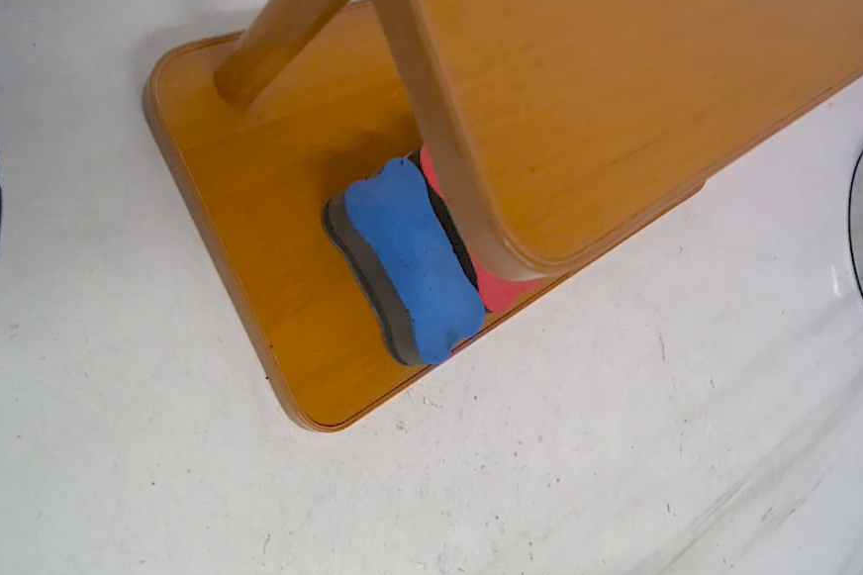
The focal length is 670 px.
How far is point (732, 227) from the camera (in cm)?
42.3
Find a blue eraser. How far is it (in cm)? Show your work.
Position in the image: (386, 229)
Endpoints: (364, 180), (452, 352)
Span in pixels = sqrt((452 - 364)^2 + (352 - 180)^2) = 193 px
True span ≈ 6.9 cm
Distance = focal length * true span / span in pixels = 670 * 6.9 / 193 = 24.0 cm
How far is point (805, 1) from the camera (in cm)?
19.0
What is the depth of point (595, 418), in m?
0.348
